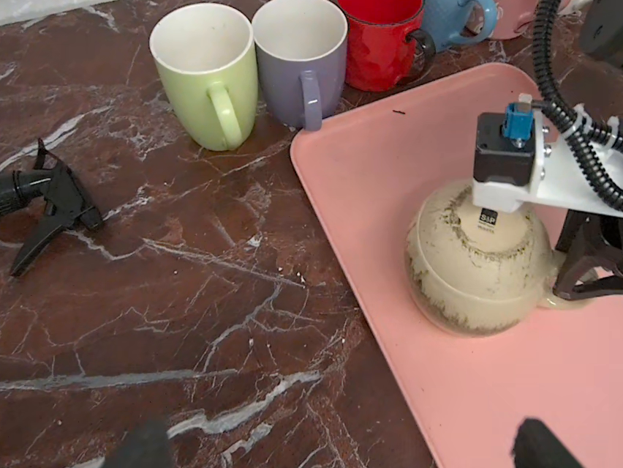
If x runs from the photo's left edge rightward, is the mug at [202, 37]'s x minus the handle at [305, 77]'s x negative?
yes
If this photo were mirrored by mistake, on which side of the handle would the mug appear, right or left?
right
